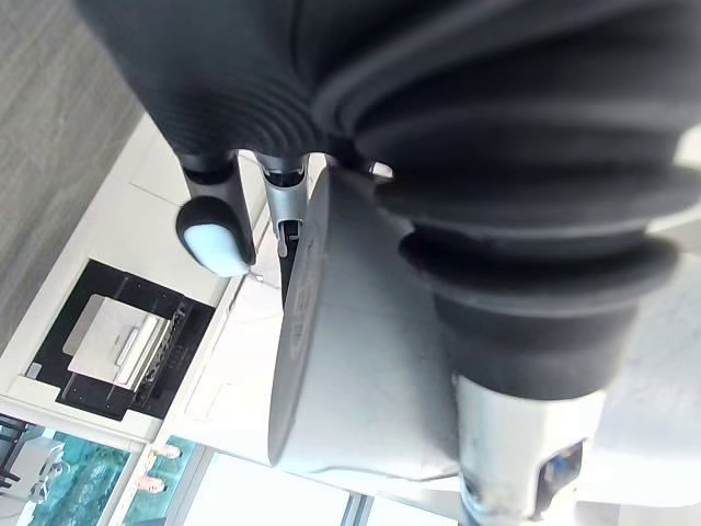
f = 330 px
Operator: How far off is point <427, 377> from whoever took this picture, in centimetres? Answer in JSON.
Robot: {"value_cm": 7.8}
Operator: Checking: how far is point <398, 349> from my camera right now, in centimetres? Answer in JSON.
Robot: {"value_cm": 7.7}
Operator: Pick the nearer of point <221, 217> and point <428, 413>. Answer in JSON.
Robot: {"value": "point <428, 413>"}
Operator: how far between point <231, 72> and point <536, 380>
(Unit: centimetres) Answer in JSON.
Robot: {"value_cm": 7.9}
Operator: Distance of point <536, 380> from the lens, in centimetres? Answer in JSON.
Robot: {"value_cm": 6.0}
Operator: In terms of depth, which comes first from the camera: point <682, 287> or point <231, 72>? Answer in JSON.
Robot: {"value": "point <231, 72>"}
